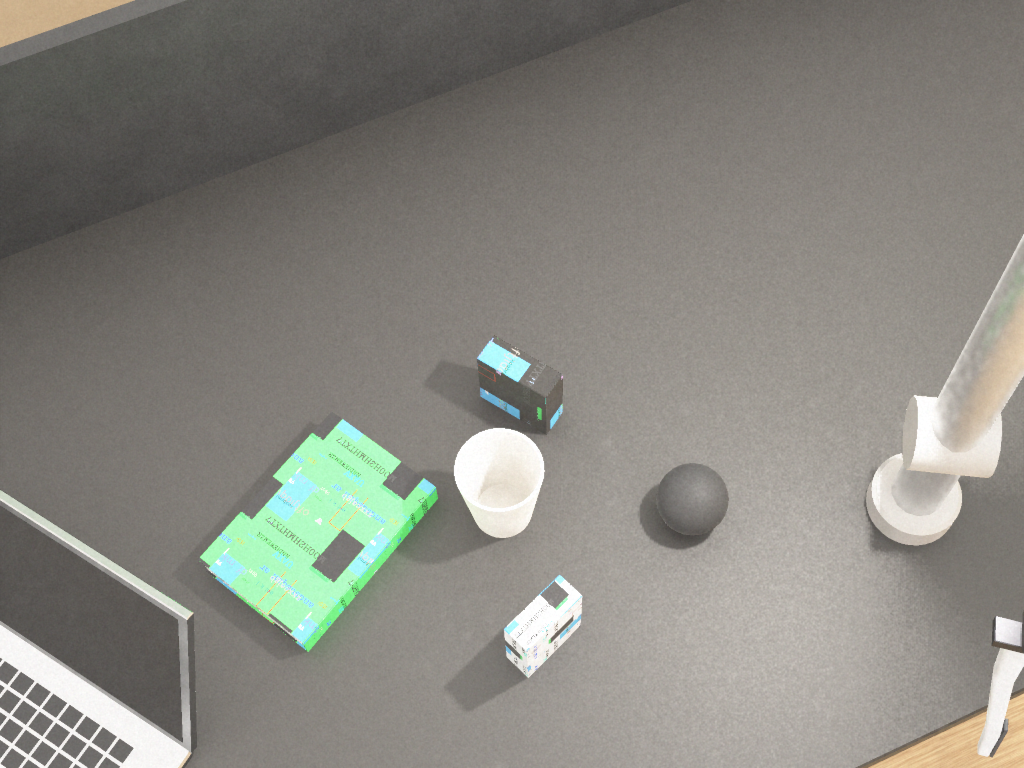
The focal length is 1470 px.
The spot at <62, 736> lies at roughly 1.30 m from the camera.
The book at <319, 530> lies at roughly 1.36 m from the camera.
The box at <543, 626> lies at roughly 1.26 m from the camera.
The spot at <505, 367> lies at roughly 1.37 m from the camera.
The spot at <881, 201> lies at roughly 1.54 m from the camera.
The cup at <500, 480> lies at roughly 1.40 m from the camera.
